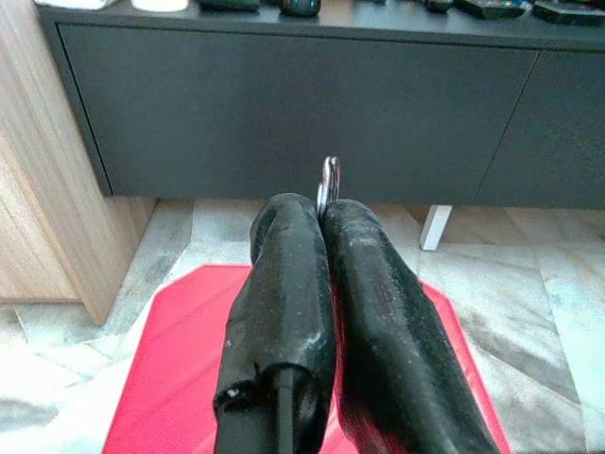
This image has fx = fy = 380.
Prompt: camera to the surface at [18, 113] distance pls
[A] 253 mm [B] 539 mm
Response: B

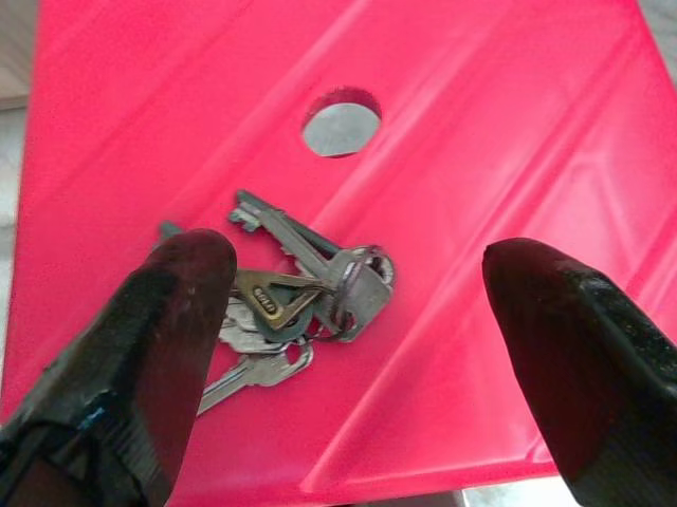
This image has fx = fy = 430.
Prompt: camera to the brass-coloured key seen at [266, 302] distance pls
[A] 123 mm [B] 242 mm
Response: A

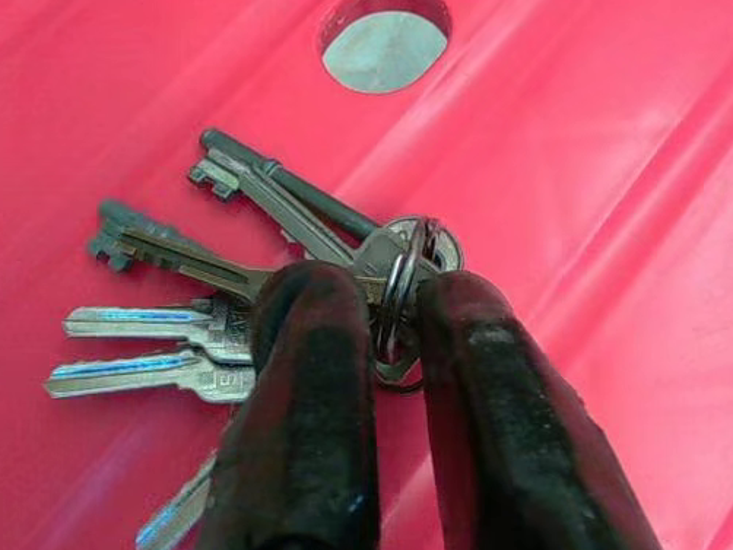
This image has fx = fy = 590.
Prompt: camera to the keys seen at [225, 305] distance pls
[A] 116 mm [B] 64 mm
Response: A

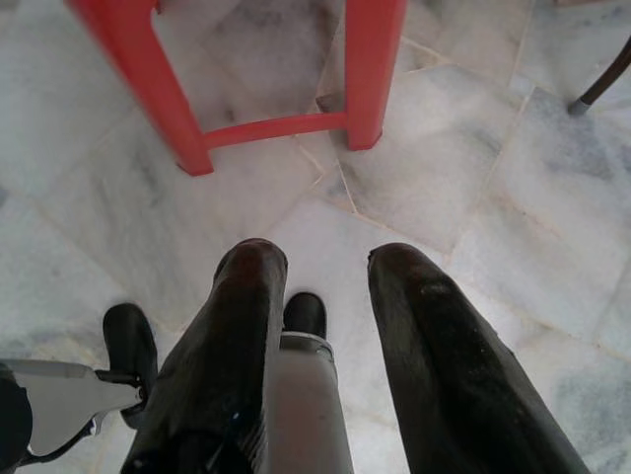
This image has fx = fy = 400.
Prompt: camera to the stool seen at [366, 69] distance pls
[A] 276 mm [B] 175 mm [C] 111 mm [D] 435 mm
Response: D

